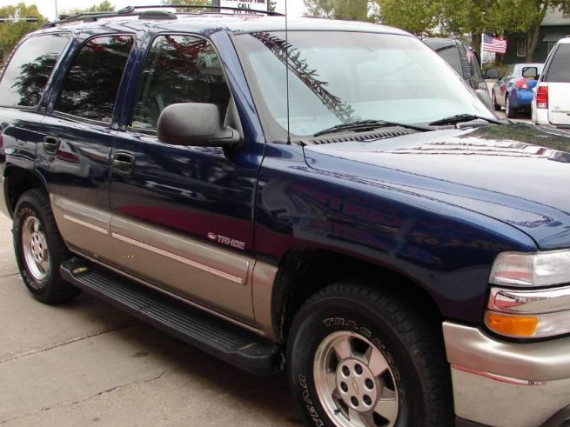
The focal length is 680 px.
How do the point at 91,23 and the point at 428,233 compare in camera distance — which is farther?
the point at 91,23

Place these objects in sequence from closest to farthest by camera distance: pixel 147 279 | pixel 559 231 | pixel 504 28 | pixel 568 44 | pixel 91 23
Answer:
pixel 559 231 → pixel 147 279 → pixel 91 23 → pixel 568 44 → pixel 504 28

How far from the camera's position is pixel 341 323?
2706 mm

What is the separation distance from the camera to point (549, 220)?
2279 mm

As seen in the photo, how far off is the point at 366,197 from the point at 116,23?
97.4 inches

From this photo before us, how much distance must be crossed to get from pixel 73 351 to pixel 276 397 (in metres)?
1.40

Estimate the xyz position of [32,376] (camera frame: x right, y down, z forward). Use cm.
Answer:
(-142, 91, 387)

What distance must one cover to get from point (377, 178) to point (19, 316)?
10.6ft

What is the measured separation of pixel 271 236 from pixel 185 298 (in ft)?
2.84

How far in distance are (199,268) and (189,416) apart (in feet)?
2.41

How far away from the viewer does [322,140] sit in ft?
10.2

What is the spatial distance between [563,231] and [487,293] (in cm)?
32

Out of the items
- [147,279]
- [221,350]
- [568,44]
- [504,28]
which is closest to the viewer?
[221,350]

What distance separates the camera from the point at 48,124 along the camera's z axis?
14.9 feet

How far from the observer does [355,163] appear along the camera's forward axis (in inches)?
110

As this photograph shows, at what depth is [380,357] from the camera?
2.64 meters

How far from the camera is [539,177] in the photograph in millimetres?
2621

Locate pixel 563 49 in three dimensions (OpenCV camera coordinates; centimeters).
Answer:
(402, -238, 980)

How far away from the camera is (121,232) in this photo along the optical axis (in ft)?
12.8

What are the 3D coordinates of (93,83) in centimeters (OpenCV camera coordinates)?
(-120, -81, 429)

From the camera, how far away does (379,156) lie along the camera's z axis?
2848mm

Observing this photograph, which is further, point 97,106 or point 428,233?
point 97,106

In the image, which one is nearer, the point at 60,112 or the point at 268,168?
the point at 268,168
